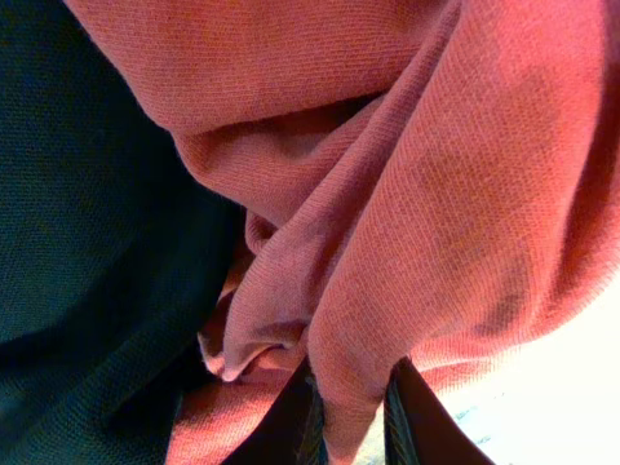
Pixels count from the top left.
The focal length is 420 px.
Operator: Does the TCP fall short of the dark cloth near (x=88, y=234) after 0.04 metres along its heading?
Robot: No
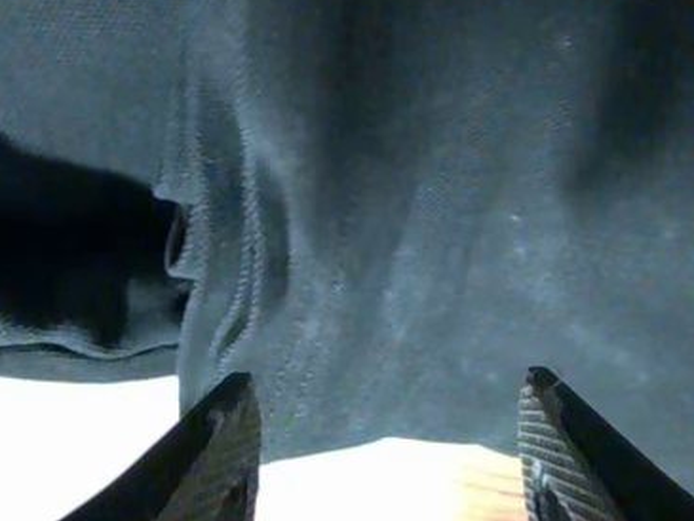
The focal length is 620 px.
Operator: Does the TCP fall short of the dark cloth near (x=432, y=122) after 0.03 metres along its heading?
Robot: Yes
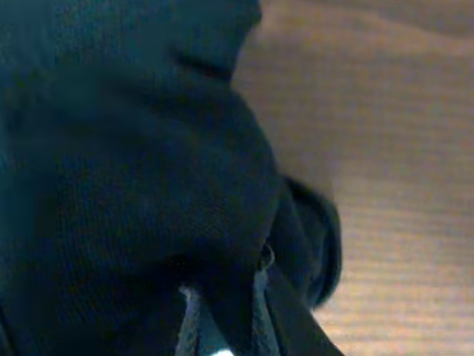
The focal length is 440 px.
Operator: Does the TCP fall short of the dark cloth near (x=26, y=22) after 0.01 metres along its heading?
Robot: Yes
